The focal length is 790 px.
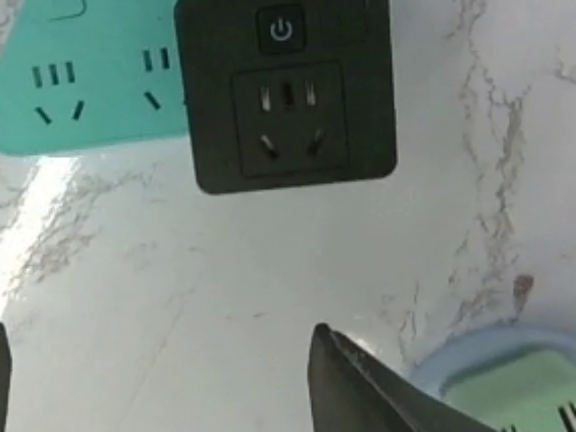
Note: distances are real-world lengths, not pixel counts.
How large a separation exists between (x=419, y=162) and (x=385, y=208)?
0.87 inches

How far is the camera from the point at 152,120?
11.33 inches

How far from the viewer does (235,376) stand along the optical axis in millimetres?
324

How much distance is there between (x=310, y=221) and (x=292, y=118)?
0.095m

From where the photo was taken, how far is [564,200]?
12.56 inches

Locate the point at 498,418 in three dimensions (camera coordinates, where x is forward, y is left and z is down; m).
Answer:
(0.249, -0.063, 0.062)

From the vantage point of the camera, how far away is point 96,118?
0.287m

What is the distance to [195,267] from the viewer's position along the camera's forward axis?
1.056 feet

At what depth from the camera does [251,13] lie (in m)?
0.221

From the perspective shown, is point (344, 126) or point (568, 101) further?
point (568, 101)

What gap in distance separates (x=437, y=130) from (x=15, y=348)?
0.195m

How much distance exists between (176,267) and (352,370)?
0.206 meters

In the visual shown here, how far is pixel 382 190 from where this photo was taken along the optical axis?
319 mm

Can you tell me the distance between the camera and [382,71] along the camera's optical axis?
0.744 ft

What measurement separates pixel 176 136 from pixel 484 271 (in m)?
0.130

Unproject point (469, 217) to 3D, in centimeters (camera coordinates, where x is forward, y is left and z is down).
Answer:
(32.0, -6.9, 0.1)

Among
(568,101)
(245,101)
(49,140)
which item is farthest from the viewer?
(568,101)

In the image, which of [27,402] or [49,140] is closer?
[49,140]

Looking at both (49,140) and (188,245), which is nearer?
(49,140)

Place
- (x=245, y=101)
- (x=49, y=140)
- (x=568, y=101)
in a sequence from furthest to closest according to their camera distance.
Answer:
(x=568, y=101)
(x=49, y=140)
(x=245, y=101)

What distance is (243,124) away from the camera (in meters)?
0.230

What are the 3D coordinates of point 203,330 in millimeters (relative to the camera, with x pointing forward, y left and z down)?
(323, 35, 47)

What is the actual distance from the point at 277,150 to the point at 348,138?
0.067 ft
